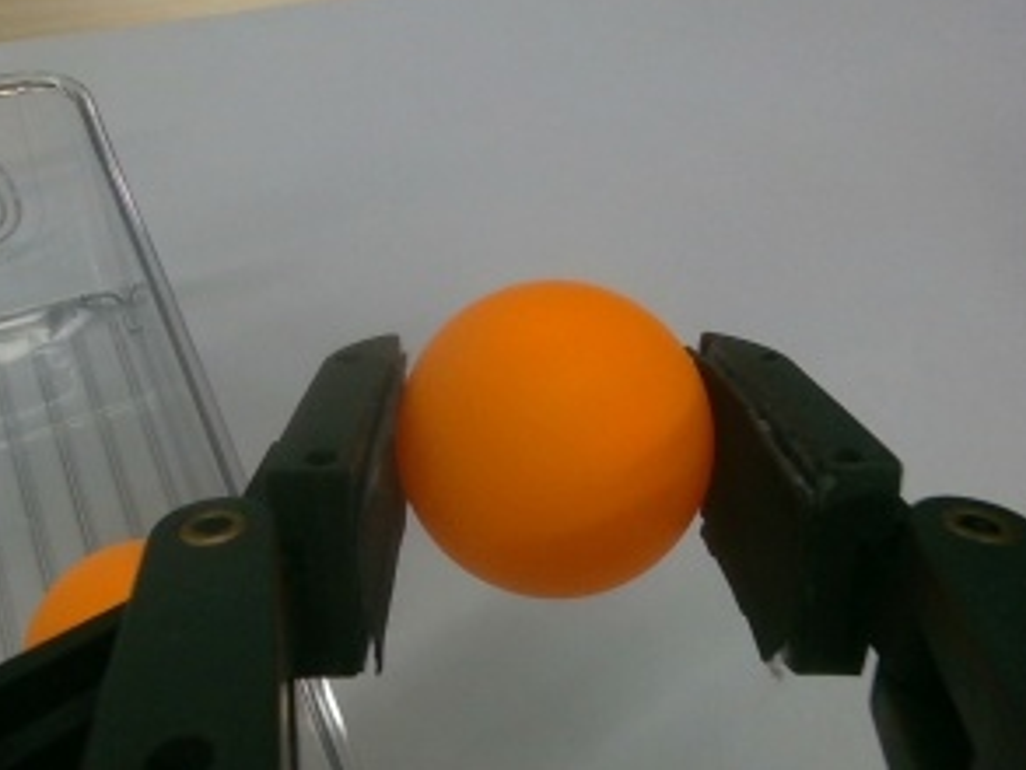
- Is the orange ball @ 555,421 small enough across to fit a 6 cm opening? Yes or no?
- Yes
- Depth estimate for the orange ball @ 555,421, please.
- 7.0 cm
